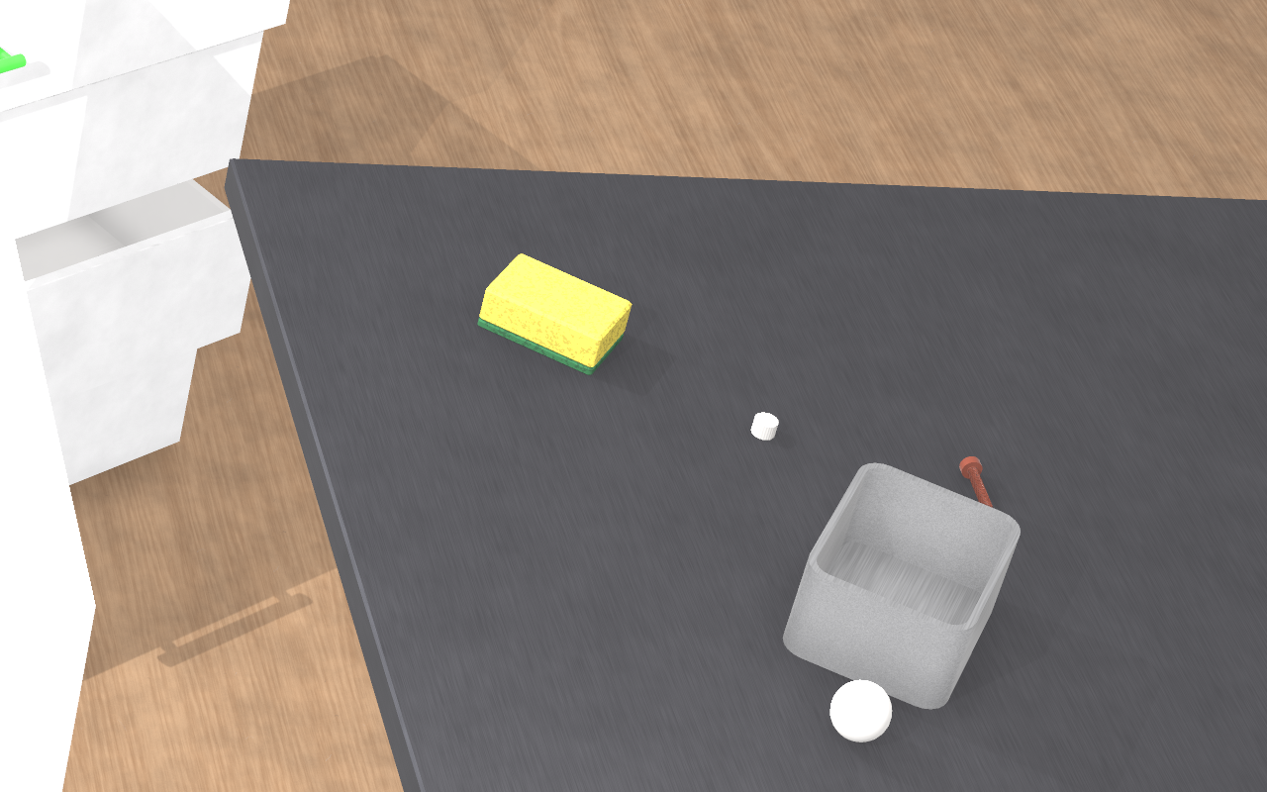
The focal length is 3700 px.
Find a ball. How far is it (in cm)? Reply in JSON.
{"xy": [860, 711], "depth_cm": 235.5}
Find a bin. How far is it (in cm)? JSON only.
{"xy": [901, 585], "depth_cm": 251.7}
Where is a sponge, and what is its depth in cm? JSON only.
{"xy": [554, 314], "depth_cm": 262.8}
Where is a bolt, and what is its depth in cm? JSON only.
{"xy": [973, 473], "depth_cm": 262.7}
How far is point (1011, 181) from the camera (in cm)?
437.9
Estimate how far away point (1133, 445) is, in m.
2.719
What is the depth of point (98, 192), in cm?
328.0
